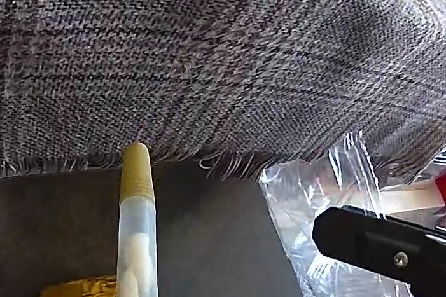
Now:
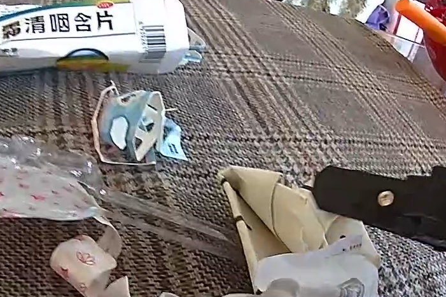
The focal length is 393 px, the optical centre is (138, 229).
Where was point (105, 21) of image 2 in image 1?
out of view
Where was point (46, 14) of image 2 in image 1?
out of view
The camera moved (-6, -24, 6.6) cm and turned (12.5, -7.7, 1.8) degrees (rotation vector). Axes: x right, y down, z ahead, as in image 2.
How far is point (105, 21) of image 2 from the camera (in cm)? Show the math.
Same point in image 1: out of view, so can't triangulate
Depth by eye: about 20.5 cm
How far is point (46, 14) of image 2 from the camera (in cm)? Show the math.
Same point in image 1: out of view, so can't triangulate
Depth by eye: about 19.6 cm
